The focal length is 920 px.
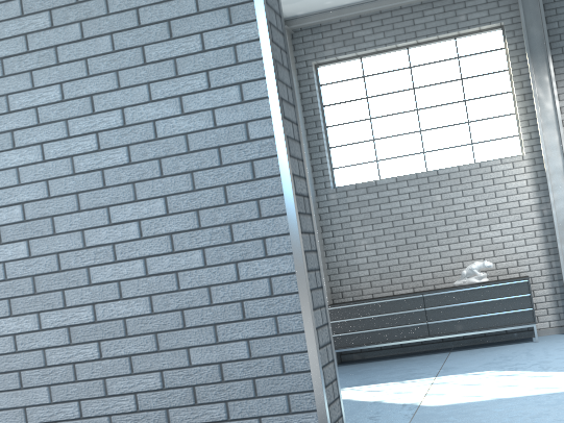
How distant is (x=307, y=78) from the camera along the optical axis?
10.9m

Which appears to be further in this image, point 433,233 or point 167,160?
point 433,233

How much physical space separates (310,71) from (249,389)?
25.7ft

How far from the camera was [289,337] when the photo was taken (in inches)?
132

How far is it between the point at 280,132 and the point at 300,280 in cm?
54

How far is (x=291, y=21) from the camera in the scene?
10718mm

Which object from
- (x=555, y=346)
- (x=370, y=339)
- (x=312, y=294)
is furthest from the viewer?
(x=370, y=339)

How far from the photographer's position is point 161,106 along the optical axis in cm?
349

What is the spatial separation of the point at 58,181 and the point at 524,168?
24.8 ft

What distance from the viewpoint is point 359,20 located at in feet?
35.2

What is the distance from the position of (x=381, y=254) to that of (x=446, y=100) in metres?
1.92

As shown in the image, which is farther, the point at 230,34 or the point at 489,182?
the point at 489,182

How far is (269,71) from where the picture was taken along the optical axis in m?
3.39

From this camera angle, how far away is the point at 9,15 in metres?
3.66

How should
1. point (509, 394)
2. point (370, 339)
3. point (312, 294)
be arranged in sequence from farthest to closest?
point (370, 339) → point (509, 394) → point (312, 294)

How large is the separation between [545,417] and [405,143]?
562 centimetres

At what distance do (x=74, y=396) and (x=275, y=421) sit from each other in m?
0.80

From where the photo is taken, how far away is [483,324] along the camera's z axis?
9.77 m

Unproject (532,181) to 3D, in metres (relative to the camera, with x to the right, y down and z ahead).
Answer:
(2.76, -0.33, 10.21)

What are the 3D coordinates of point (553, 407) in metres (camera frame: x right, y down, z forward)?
(1.72, 1.24, 5.80)

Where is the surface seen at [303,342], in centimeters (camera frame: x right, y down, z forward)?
(8, 47, 333)

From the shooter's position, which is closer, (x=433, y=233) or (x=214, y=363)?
(x=214, y=363)

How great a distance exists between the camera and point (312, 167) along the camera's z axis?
10.8 m
